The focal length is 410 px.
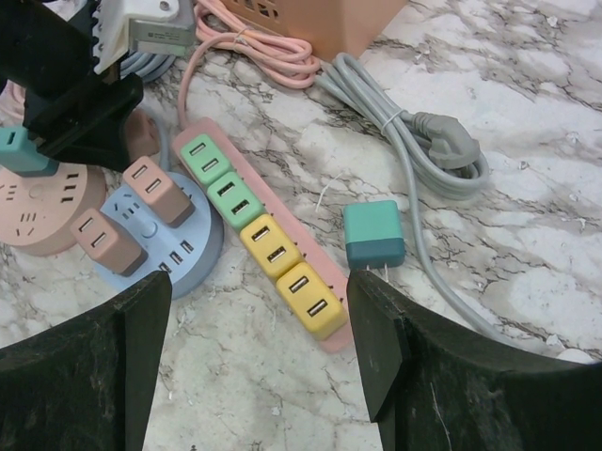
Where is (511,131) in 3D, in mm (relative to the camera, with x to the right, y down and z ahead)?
(171, -77, 340)

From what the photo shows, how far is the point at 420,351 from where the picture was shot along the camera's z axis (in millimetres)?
84

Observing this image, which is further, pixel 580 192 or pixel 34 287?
pixel 34 287

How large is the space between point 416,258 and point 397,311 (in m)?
0.22

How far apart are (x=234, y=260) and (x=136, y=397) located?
228 mm

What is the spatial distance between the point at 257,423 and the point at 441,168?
0.23 meters

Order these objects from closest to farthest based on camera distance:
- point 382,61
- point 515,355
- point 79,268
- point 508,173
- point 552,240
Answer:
point 515,355
point 552,240
point 508,173
point 79,268
point 382,61

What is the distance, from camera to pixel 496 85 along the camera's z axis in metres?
0.36

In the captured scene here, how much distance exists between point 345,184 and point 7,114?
0.40 m

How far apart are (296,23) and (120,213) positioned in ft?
0.77

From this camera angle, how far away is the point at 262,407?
290mm

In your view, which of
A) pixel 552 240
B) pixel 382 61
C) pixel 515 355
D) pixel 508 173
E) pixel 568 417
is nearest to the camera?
pixel 568 417

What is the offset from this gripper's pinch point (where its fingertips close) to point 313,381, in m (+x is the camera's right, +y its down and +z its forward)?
(0.024, 0.092, 0.143)

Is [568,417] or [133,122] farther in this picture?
[133,122]

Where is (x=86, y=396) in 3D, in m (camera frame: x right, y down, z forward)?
(-0.043, 0.034, 0.079)

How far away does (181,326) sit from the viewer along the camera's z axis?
32.2 centimetres

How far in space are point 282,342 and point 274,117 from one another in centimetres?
20.5

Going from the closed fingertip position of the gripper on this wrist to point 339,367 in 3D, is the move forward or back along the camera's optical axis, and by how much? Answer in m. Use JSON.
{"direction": "forward", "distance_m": 0.144}

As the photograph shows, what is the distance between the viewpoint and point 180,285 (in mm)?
310

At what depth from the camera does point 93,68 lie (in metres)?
0.27

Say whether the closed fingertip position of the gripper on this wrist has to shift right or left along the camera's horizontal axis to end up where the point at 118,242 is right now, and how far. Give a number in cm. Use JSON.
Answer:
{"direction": "left", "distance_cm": 11.3}

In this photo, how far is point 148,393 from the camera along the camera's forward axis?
0.12 metres

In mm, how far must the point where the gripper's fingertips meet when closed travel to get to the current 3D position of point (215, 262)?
190

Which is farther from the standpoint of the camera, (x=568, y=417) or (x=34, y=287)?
(x=34, y=287)

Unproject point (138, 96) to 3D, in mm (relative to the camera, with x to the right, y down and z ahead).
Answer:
(-116, -93, 285)

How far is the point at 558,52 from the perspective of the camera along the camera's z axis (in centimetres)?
36.1

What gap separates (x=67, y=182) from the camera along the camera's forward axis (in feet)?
1.17
